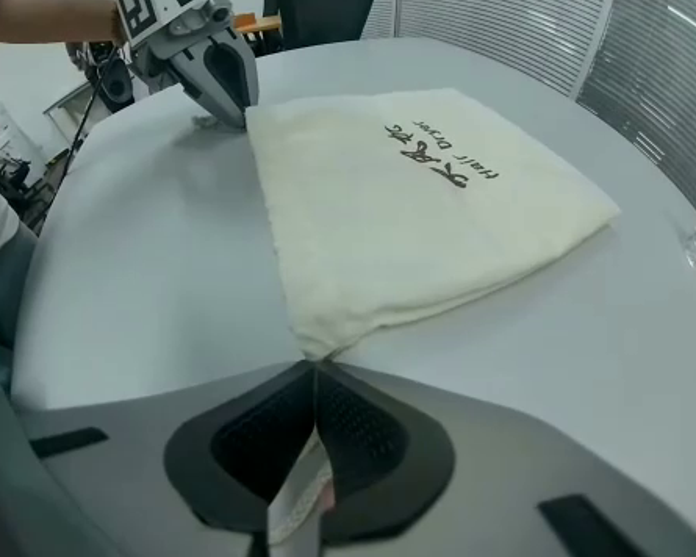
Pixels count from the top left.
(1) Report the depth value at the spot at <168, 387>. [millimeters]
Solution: In this image, the depth of the spot at <168, 387> is roughly 104 mm.
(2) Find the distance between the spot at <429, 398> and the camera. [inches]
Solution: Relative to the camera, the spot at <429, 398> sits at a depth of 4.8 in.
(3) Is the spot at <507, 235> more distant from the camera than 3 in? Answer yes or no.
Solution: yes
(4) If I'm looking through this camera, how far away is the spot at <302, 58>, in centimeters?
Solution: From the viewpoint of this photo, the spot at <302, 58> is 37.0 cm away.
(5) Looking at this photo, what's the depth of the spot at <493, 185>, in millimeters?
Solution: In camera coordinates, the spot at <493, 185> has a depth of 166 mm.
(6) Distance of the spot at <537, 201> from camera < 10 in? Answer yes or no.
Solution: yes
